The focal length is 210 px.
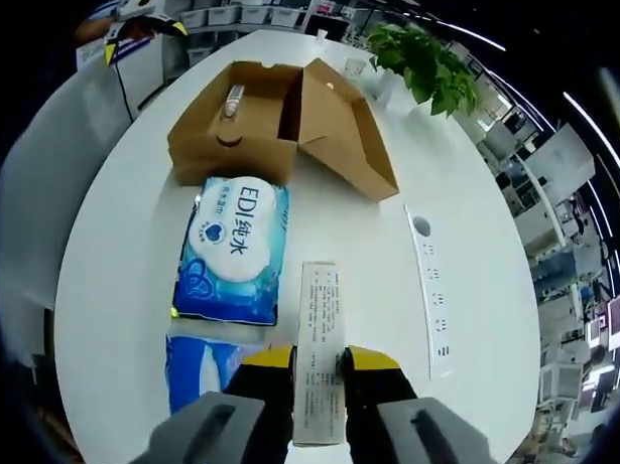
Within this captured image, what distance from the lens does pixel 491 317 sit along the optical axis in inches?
11.37

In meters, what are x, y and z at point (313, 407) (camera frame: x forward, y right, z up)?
(0.079, 0.000, -0.086)

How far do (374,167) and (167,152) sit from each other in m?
0.348

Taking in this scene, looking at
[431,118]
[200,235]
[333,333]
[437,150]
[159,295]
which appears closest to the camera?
[333,333]

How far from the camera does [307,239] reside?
10.47 inches

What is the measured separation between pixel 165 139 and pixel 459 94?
2.174ft

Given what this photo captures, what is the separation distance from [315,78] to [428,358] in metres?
0.540

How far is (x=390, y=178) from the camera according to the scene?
0.990 ft

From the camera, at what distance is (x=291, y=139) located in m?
0.261

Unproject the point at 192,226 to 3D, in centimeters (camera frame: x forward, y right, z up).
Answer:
(16.5, -10.3, 0.6)

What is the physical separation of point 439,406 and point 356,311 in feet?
0.649

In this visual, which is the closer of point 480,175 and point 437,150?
point 437,150

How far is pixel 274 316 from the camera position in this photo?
189mm

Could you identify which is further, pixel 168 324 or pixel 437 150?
pixel 437 150

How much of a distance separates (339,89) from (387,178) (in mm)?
269

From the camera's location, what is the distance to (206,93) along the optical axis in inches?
9.89

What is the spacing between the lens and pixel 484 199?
48.9cm

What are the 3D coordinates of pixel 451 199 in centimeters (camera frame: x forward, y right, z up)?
(40.9, 32.3, 8.1)

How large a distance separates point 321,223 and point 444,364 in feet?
0.928

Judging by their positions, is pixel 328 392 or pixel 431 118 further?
pixel 431 118

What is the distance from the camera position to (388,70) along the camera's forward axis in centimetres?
45.1

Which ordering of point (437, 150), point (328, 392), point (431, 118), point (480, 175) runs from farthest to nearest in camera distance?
point (431, 118), point (480, 175), point (437, 150), point (328, 392)

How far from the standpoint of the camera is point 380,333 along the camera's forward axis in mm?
230
